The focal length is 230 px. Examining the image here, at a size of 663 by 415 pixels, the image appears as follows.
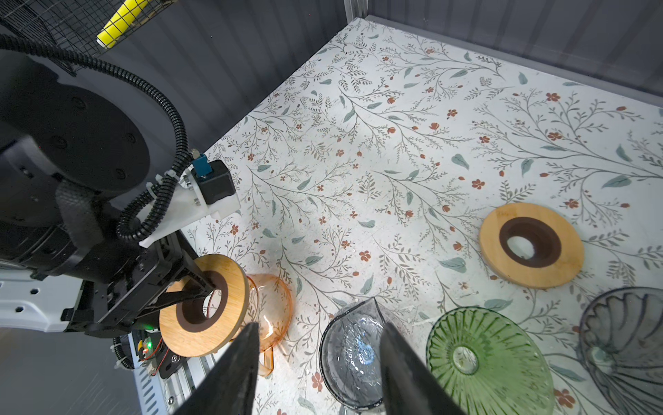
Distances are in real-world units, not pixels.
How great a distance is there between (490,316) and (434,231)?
138mm

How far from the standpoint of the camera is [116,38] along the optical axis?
32.4cm

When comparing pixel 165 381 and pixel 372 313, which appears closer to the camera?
pixel 372 313

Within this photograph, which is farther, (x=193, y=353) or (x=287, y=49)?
(x=287, y=49)

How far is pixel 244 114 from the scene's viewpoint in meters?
0.64

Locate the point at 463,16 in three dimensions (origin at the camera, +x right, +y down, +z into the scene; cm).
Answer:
(30.3, -36.3, 48.7)

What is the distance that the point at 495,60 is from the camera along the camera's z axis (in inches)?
17.43

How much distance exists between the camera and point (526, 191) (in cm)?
33.1

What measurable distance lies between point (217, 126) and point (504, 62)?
0.65 metres

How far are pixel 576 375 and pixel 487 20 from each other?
55.3cm

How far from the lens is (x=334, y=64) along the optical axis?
58.4cm

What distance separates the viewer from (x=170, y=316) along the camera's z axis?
255mm

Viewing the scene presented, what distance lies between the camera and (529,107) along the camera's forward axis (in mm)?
383

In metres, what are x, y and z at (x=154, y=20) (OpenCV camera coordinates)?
(-0.307, -0.317, 0.433)

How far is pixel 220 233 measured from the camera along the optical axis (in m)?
0.46

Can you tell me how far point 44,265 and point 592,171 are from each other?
23.16 inches

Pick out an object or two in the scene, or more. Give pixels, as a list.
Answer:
- green ribbed glass dripper [480,359]
- grey ribbed glass cone [624,345]
- grey glass pitcher [352,352]

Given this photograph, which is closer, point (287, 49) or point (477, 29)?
point (477, 29)
